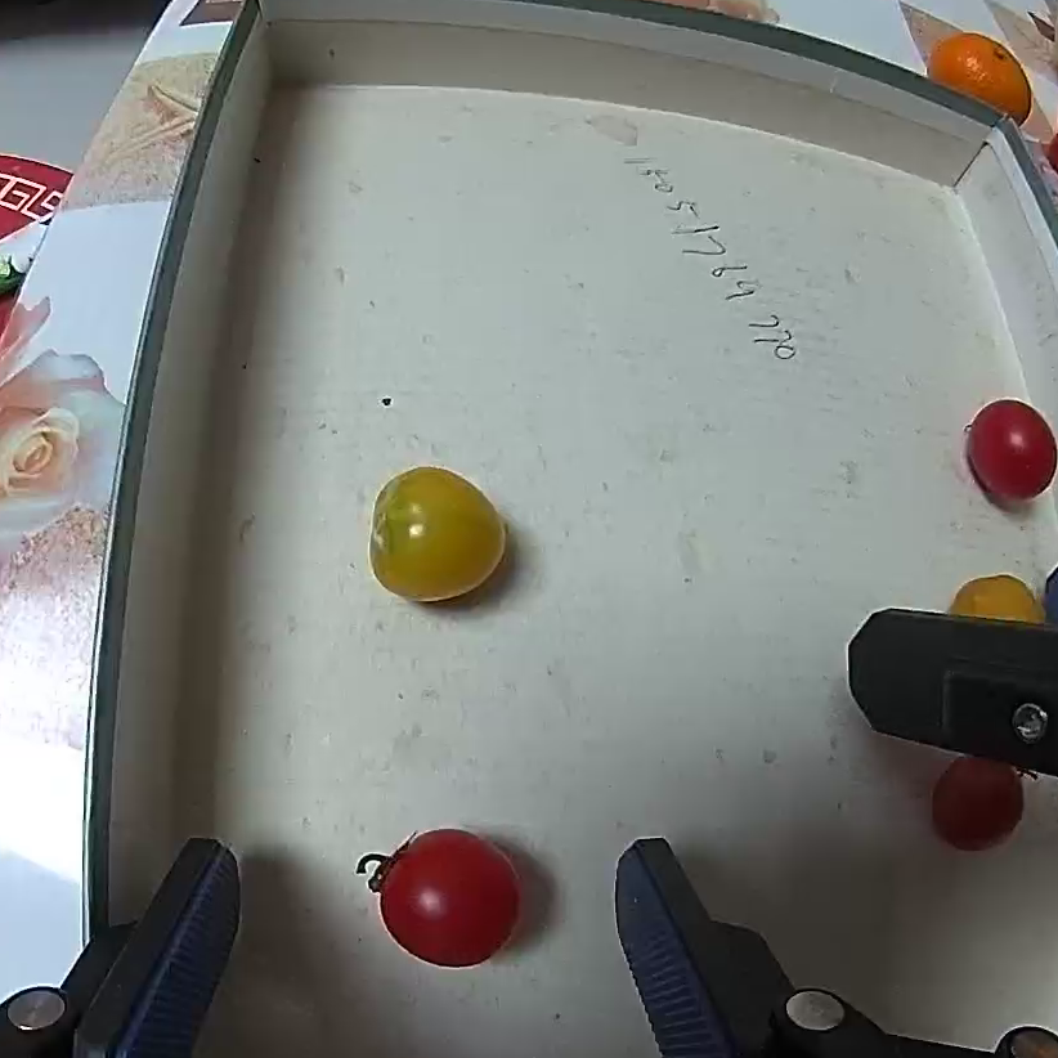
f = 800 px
what is distance of the white tray at 429,249 to the camera
[centimeters]
Answer: In camera coordinates, the white tray at 429,249 has a depth of 15.5 cm.
Looking at the picture, what's the actual width of the red cherry tomato at 451,887? [centimeters]
Answer: The real-world width of the red cherry tomato at 451,887 is close to 2.1 cm.
